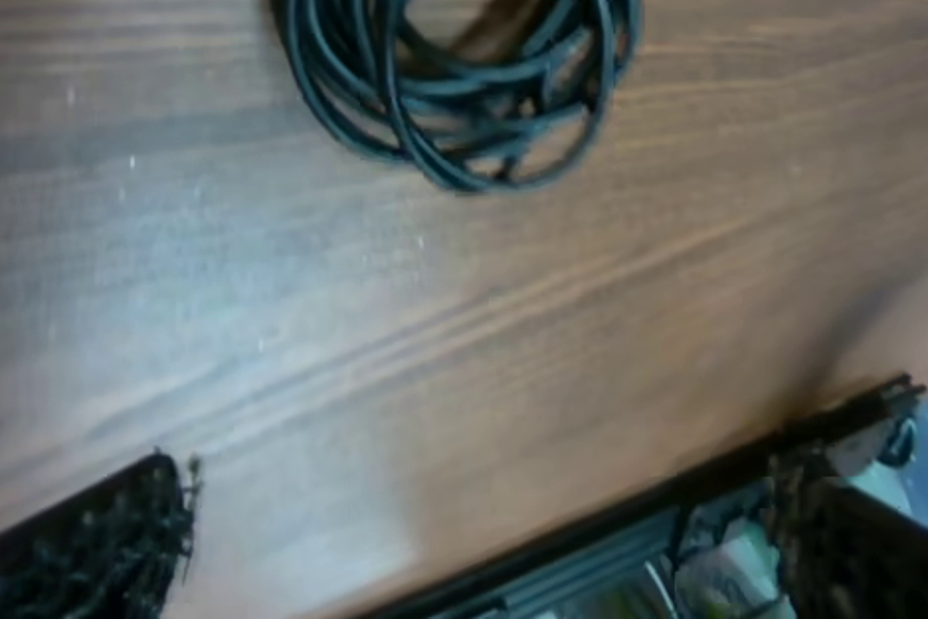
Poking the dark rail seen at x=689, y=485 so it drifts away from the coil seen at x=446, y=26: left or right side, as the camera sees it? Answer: left
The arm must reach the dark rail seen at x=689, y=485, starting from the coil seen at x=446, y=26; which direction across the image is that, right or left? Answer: right
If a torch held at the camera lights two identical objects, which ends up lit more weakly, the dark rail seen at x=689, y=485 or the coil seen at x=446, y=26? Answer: the dark rail
